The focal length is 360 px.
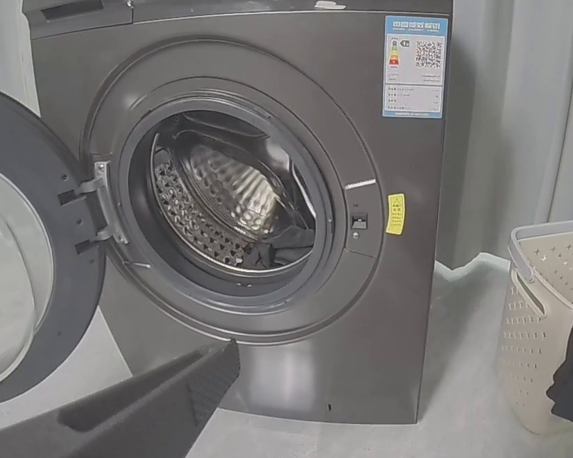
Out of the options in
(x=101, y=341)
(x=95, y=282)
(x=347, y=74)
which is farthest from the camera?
(x=101, y=341)

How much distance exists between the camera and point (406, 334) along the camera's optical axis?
52.2 cm

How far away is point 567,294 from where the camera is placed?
65.1cm

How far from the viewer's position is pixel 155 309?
2.103ft

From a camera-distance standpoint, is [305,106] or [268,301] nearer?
[305,106]

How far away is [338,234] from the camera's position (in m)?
0.47

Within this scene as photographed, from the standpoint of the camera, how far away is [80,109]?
492 mm

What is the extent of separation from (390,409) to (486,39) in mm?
851

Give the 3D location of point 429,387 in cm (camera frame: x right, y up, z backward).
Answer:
(28.9, -35.8, -72.6)

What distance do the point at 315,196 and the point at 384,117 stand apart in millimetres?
133

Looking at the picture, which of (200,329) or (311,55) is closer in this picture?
(311,55)

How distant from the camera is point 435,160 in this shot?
0.38 meters

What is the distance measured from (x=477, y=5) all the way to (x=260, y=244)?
744mm

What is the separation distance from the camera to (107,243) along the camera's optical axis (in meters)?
0.60

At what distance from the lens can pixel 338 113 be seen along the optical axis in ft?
1.28

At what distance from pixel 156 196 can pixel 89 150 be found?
13.1cm

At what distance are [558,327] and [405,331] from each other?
234 millimetres

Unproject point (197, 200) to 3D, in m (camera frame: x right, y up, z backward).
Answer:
(-0.173, 0.052, -0.717)

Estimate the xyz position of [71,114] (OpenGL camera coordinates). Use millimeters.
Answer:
(-323, 150, -502)

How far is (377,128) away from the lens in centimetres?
38.1

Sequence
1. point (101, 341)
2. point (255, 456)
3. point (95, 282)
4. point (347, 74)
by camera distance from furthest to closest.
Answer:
point (101, 341) > point (255, 456) > point (95, 282) > point (347, 74)

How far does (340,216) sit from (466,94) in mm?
591
